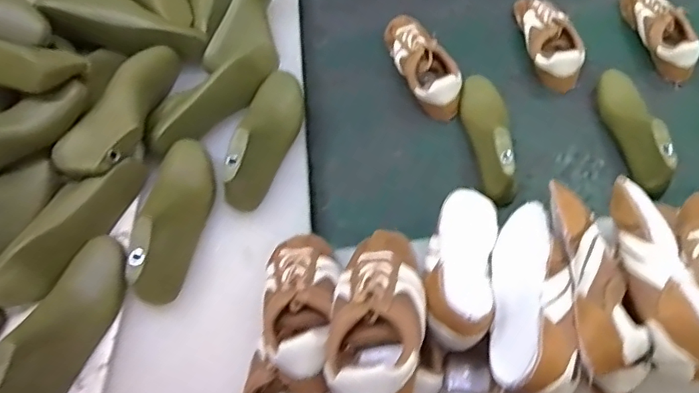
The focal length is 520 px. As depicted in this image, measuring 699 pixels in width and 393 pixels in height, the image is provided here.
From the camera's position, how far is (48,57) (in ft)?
2.356

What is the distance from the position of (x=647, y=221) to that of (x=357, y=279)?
0.315 metres

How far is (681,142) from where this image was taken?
77.7 centimetres

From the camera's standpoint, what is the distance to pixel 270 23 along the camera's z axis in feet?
2.896

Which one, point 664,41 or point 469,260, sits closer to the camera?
point 469,260

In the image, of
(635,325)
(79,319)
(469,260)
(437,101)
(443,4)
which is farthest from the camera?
(443,4)

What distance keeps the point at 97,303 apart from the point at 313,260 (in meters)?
0.265

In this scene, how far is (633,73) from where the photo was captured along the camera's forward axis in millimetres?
847

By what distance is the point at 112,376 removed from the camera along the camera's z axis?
2.072ft

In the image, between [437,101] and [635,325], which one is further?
[437,101]

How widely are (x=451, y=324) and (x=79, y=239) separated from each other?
0.472 m

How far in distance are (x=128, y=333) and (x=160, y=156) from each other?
0.799 feet

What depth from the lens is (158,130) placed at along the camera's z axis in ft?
2.460

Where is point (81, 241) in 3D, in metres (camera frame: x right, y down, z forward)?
(-0.324, 0.056, 0.689)

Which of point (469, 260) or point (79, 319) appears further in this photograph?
point (79, 319)

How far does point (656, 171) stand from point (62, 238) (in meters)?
0.790

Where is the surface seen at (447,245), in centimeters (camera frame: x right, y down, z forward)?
(11.3, 5.6, 57.7)

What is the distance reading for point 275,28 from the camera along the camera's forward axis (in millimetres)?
887

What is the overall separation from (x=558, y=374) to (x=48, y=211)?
2.028 ft

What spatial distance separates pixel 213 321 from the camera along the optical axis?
2.168ft

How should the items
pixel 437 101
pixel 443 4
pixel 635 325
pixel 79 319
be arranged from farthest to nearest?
pixel 443 4 → pixel 437 101 → pixel 79 319 → pixel 635 325

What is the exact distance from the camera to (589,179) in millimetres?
755

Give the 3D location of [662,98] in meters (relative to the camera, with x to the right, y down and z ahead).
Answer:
(0.533, -0.168, 0.814)
